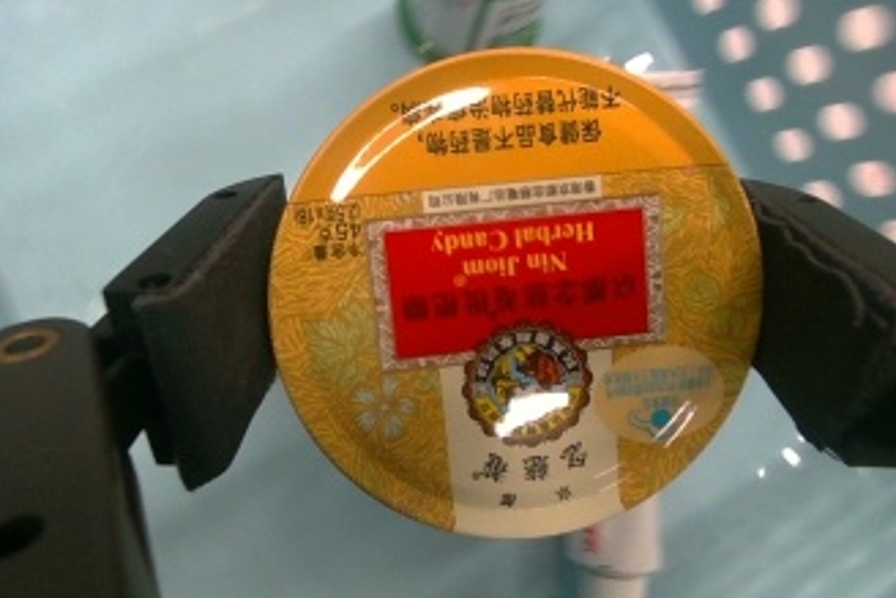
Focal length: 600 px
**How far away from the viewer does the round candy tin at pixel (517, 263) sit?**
The distance between the lens and the round candy tin at pixel (517, 263) is 76 mm.

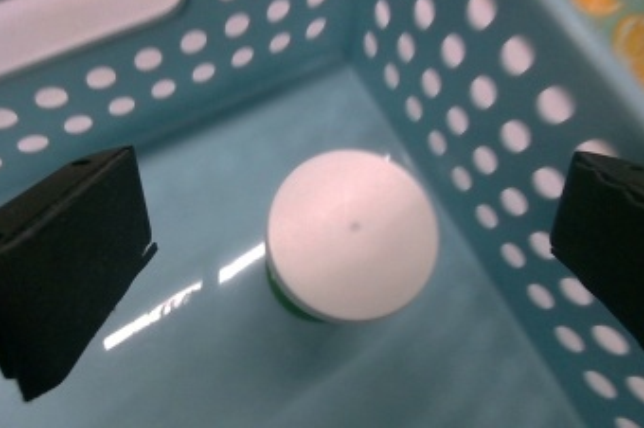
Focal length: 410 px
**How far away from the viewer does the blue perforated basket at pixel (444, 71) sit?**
The distance between the lens and the blue perforated basket at pixel (444, 71) is 125 mm.

